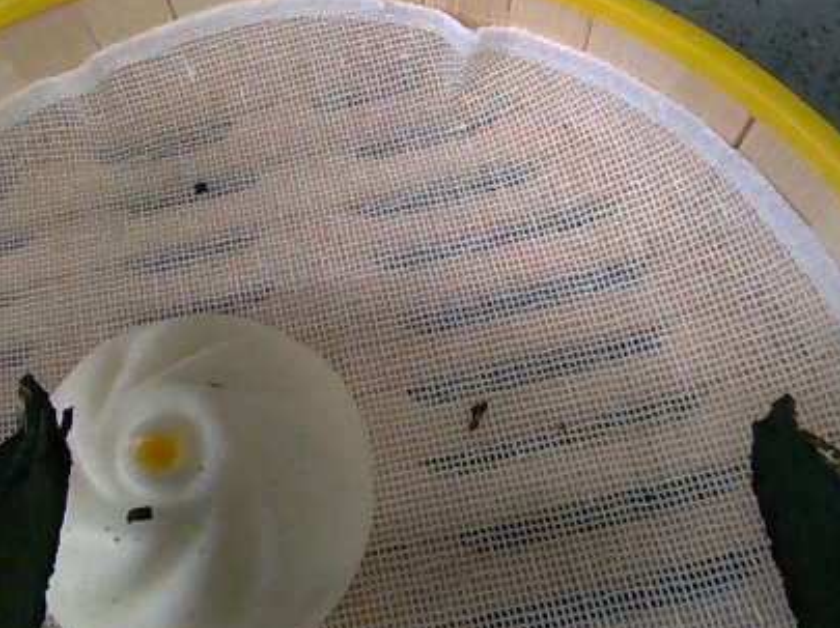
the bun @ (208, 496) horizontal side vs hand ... left
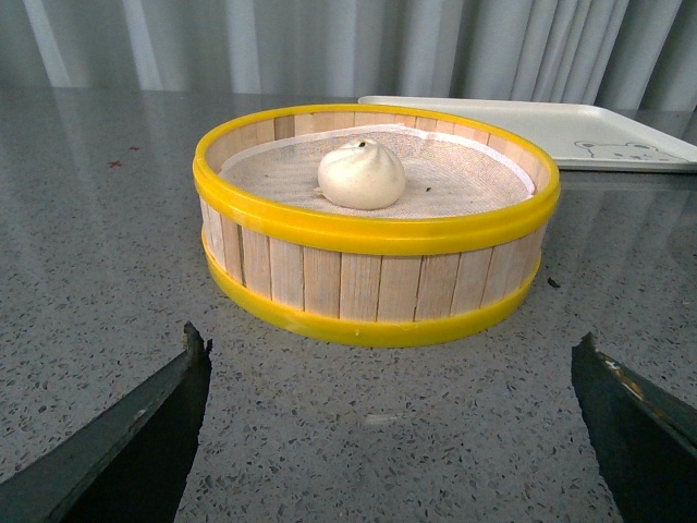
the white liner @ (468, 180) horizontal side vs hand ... right
